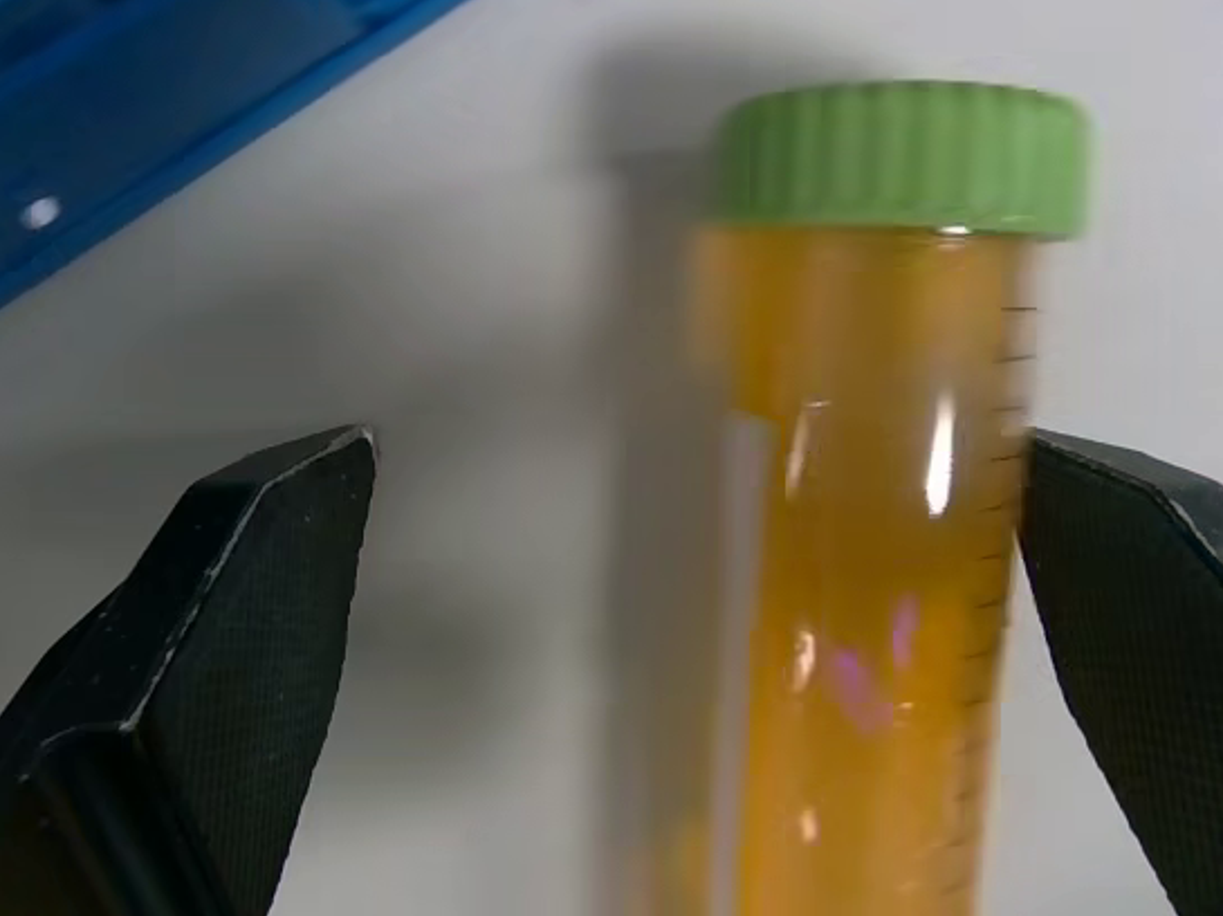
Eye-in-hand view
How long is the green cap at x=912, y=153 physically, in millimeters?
36 mm

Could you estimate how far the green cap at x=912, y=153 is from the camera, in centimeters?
8.2 cm

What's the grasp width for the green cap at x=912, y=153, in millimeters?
14 mm

